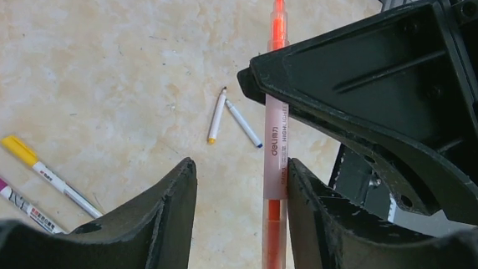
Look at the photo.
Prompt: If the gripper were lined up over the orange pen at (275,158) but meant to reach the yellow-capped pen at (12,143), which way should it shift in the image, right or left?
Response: left

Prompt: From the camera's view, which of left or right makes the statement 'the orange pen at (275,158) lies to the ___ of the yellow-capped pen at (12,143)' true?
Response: right

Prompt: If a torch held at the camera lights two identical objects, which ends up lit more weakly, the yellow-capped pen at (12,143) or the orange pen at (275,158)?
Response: the yellow-capped pen

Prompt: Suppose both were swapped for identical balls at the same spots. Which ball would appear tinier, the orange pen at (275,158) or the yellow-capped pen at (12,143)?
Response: the yellow-capped pen

